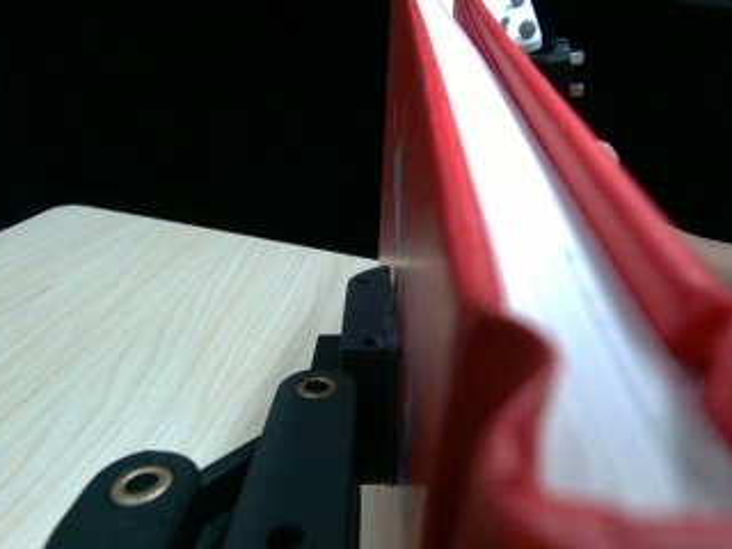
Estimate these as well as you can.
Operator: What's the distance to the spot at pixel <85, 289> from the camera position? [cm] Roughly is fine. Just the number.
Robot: 45
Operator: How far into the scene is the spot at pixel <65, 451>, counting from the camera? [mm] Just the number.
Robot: 301
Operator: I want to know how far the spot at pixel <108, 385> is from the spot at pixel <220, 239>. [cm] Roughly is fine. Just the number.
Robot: 24
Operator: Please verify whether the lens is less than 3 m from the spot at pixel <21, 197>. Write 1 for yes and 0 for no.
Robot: 1
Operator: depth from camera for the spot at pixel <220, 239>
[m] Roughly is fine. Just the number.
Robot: 0.57
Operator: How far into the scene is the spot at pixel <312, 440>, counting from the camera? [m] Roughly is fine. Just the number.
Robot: 0.07
